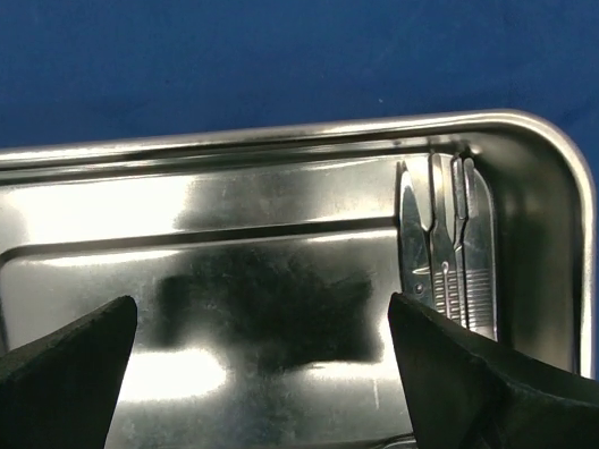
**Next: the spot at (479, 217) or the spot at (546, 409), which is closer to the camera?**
spot at (546, 409)

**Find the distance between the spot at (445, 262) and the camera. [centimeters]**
17.2

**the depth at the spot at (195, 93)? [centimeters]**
16.4

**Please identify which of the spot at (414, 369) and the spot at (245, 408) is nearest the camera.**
spot at (414, 369)

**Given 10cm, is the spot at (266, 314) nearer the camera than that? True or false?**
False

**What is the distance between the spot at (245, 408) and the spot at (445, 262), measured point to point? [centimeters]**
9.8

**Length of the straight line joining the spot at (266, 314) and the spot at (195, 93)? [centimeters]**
8.8

